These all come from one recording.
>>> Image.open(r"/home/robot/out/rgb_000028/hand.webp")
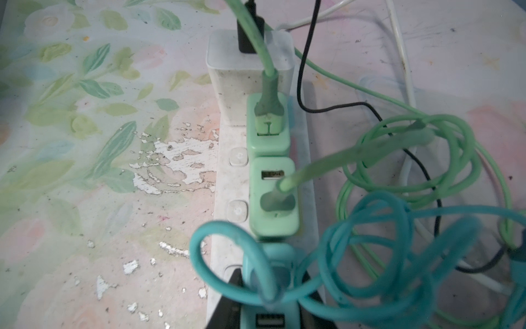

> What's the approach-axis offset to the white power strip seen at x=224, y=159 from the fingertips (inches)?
2.8
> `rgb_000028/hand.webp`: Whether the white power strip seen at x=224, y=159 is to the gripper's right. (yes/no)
No.
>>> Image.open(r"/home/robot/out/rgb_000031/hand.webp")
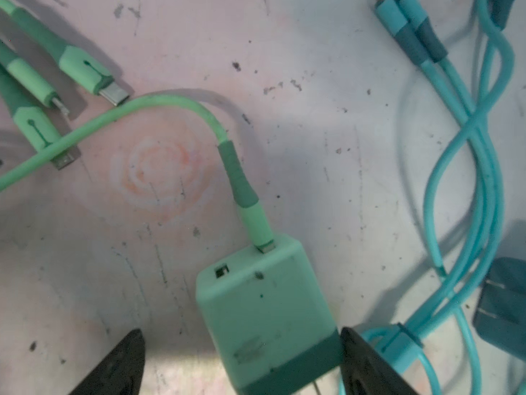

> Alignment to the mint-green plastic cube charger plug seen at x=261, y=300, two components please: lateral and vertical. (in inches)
right by 0.3 / up by 1.0
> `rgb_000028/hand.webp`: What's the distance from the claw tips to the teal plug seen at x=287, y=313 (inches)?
1.0
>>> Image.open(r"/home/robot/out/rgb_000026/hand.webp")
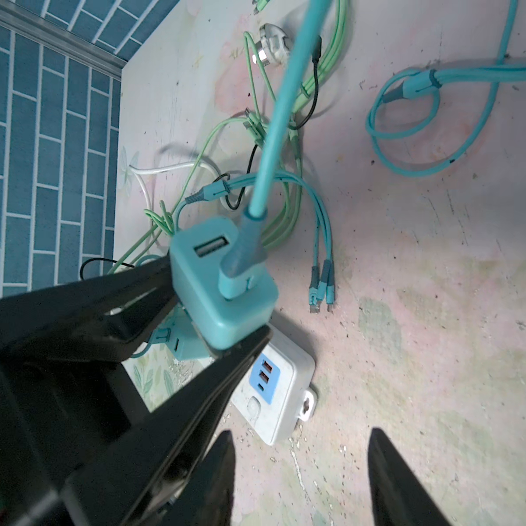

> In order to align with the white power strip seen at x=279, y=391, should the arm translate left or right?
left
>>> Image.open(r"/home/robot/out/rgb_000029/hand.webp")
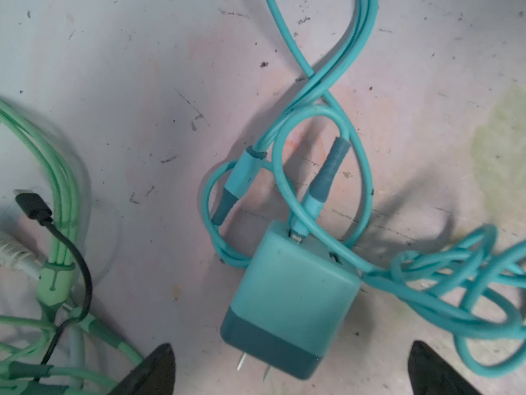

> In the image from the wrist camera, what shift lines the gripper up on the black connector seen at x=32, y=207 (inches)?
left by 5.5 / up by 0.9
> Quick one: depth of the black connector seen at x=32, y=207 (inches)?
5.6
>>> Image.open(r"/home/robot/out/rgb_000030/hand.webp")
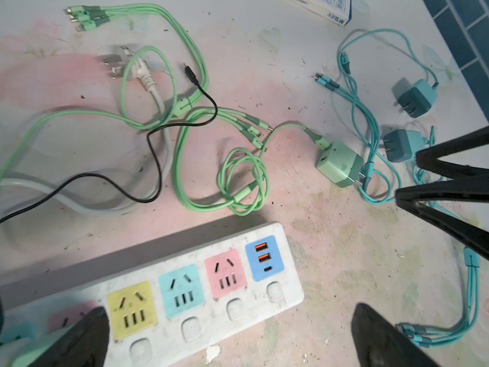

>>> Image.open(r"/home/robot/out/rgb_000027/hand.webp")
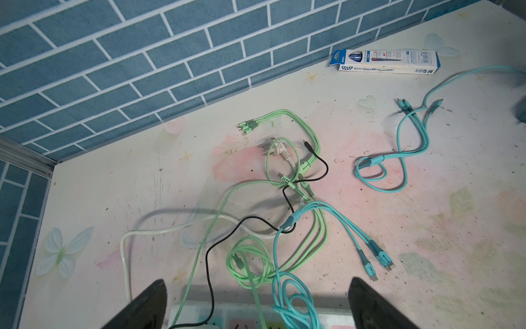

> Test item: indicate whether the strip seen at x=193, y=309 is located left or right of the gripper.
left
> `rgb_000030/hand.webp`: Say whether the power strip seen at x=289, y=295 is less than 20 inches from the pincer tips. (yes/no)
Yes.
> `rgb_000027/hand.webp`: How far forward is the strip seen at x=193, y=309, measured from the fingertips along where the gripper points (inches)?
4.2
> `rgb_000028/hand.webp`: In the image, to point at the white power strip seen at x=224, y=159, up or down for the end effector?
up
